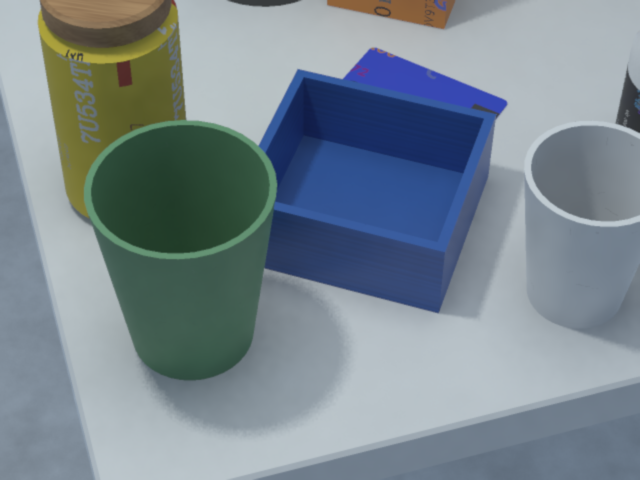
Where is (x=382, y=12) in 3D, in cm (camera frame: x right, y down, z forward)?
(3.6, -13.0, 87.7)

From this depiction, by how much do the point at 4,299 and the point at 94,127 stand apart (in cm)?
88.2

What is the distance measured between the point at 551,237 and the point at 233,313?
0.14m

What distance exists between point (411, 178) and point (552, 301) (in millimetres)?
112

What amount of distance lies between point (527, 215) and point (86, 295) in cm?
21.4

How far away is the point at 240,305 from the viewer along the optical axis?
2.210 ft

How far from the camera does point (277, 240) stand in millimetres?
734

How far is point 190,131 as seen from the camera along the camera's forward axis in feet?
2.23

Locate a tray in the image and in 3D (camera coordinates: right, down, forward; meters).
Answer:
(376,184), at (0.029, -0.028, 0.787)

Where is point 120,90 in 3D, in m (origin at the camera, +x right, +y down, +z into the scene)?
(-0.090, -0.068, 0.696)

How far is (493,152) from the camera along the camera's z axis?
2.650ft

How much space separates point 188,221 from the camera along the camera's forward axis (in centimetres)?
71.4

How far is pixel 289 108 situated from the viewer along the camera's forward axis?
768 millimetres

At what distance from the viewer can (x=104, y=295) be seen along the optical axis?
0.74 meters

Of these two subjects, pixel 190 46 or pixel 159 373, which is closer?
pixel 159 373

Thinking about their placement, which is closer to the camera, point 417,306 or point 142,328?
point 142,328

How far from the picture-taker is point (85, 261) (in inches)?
29.73

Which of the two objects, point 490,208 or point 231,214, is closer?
point 231,214
